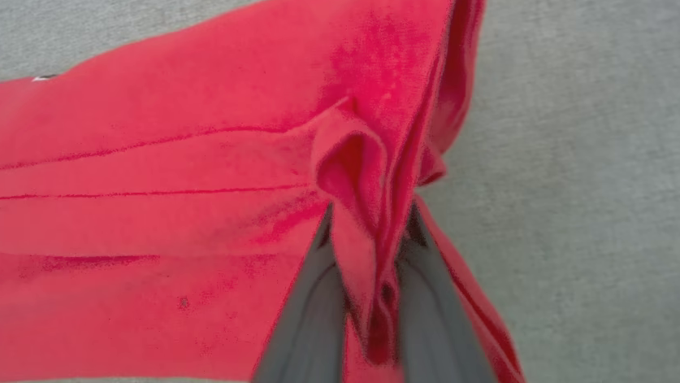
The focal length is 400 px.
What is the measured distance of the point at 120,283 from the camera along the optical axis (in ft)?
0.58

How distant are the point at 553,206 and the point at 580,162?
0.75 inches

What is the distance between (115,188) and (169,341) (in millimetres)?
69

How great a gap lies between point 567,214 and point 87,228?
0.610 ft

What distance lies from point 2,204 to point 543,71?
0.23m

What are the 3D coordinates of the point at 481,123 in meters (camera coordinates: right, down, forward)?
(0.054, -0.026, 0.148)

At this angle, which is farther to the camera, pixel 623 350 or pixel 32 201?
pixel 32 201

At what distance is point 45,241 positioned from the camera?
0.17 metres

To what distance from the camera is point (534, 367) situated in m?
0.15

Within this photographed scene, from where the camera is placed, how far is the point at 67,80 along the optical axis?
16.8cm

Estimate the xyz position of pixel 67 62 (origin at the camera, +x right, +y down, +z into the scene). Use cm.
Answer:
(-12.7, -6.0, 18.6)

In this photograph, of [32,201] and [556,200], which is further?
[32,201]

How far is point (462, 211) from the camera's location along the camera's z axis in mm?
150

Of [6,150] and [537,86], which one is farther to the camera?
[6,150]

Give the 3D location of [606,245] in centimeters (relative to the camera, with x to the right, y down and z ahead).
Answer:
(9.8, 2.0, 13.9)

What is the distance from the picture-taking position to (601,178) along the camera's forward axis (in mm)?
139

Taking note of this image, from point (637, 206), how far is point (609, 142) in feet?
0.08

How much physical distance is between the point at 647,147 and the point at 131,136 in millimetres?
197

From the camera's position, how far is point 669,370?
13.5 centimetres

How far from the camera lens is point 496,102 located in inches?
5.77

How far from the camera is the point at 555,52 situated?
0.468ft
